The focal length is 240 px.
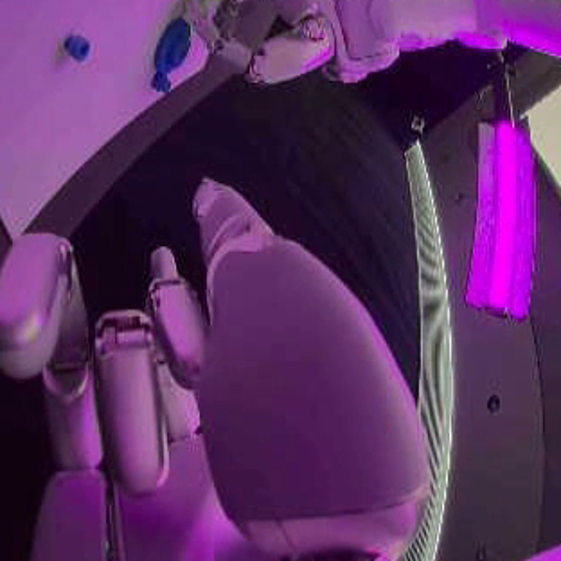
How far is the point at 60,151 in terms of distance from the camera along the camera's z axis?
15.2cm

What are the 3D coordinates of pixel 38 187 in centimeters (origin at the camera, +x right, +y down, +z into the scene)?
(-22.0, -7.3, 14.4)

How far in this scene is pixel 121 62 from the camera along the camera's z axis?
16.6 centimetres

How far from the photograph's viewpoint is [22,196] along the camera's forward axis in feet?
0.415

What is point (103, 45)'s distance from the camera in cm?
13.1

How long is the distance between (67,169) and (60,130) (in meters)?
0.052

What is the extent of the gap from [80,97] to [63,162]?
60 millimetres

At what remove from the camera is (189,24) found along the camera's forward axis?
223mm

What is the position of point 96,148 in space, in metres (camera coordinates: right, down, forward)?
(-0.209, -0.128, 0.212)

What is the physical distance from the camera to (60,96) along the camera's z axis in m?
0.117

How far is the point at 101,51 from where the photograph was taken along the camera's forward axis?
0.435ft

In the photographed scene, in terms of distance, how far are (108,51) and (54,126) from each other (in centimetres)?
7.3

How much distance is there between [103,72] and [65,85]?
0.153 ft

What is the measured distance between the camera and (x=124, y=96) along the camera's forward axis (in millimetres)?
208

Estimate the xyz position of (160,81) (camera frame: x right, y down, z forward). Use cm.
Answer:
(-14.3, -20.7, 24.3)

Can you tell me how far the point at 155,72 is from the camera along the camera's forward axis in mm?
238
